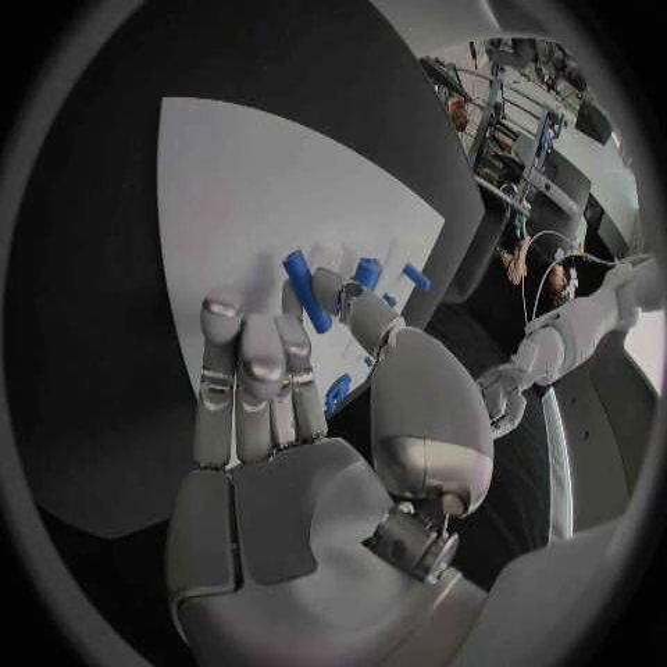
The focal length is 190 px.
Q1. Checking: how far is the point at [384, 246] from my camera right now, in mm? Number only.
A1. 208

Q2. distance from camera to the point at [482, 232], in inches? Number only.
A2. 38

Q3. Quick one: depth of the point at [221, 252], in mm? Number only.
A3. 106

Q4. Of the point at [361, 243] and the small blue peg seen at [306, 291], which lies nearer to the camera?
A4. small blue peg seen at [306, 291]

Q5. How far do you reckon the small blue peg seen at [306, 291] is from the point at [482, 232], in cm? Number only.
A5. 147

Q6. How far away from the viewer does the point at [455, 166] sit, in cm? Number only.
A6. 21

